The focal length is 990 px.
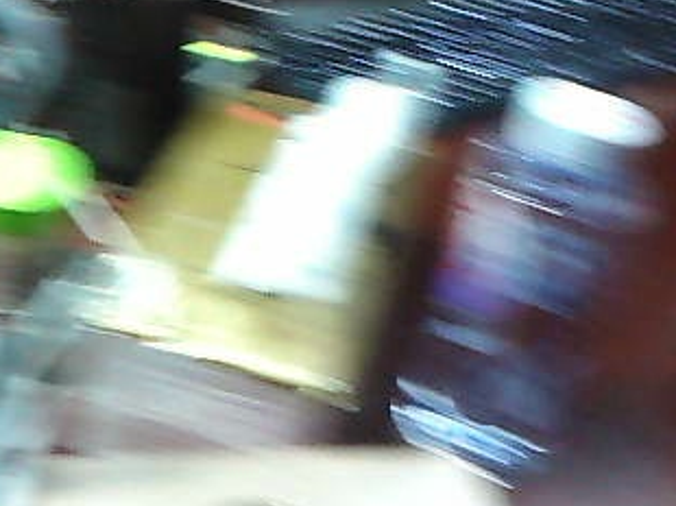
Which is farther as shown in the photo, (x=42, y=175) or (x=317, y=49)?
(x=317, y=49)

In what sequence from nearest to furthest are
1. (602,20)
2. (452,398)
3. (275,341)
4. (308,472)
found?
(308,472) → (275,341) → (452,398) → (602,20)

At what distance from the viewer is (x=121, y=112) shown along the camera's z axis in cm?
51.5

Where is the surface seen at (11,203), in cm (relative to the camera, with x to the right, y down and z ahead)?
(-14.1, -2.1, 42.0)

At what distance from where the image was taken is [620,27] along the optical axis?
2.525 ft

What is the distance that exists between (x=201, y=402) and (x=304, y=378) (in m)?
0.043

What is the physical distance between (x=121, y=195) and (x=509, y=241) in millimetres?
253

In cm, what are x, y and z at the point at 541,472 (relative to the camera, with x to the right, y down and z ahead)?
(9.1, 9.8, 46.0)

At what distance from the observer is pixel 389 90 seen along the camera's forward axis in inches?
17.51

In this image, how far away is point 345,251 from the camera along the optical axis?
40.1 centimetres

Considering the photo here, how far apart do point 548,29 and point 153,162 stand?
0.350 metres

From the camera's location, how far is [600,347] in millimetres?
525

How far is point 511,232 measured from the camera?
0.371 meters

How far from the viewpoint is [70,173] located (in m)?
0.444

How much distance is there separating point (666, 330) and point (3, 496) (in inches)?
14.47

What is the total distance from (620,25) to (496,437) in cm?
44.6

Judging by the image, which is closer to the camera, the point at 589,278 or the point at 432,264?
the point at 589,278

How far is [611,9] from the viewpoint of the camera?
78.5 centimetres

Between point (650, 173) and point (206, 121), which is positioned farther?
point (650, 173)

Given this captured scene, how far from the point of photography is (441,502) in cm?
33.3

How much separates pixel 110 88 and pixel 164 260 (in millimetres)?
152

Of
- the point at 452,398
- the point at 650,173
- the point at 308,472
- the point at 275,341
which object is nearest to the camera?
the point at 308,472

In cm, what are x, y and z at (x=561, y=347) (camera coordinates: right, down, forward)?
(8.9, 3.8, 40.6)
